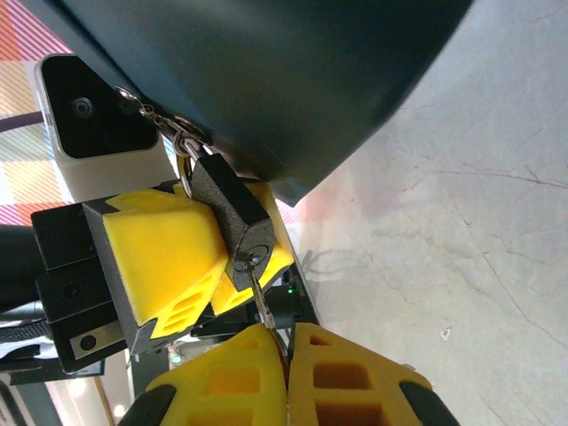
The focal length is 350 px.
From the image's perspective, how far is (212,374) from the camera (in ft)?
0.224

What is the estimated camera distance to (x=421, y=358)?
201 mm

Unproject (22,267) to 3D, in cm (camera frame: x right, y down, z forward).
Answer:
(-14.2, 2.9, 19.0)

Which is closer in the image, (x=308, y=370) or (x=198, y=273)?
(x=308, y=370)

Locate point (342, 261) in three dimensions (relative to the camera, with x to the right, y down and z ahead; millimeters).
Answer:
(58, 44, 327)

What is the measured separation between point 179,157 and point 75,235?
0.065 metres

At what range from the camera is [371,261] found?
0.261 metres

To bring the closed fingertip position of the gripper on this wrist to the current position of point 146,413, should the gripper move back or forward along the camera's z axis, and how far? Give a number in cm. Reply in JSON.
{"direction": "back", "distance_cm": 3.8}

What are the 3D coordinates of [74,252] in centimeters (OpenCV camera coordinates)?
(-8.4, 1.6, 14.1)

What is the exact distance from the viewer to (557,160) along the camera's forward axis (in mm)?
112

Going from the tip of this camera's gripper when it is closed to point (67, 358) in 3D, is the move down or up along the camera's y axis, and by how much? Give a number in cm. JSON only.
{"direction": "down", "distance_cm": 2.4}

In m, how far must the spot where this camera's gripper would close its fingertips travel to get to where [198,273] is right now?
0.031

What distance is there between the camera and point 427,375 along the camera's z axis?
0.195 meters

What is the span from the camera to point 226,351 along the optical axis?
7.5 cm

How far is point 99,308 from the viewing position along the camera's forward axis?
0.488ft

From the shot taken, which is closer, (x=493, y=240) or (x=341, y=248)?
(x=493, y=240)

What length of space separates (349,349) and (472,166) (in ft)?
0.372

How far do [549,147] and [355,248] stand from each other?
0.610 feet

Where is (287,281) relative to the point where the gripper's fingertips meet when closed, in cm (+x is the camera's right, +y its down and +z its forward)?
(1.0, 7.2, 45.8)

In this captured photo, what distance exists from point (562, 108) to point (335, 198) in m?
0.227

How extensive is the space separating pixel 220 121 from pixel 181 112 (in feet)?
0.051

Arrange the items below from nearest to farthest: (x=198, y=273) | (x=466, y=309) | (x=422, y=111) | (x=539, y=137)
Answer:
(x=198, y=273), (x=539, y=137), (x=466, y=309), (x=422, y=111)

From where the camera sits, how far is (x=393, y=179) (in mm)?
220

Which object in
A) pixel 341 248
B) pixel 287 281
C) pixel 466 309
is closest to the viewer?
pixel 466 309

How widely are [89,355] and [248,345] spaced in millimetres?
104

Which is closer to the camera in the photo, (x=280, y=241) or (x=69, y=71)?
(x=280, y=241)

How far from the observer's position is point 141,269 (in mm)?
100
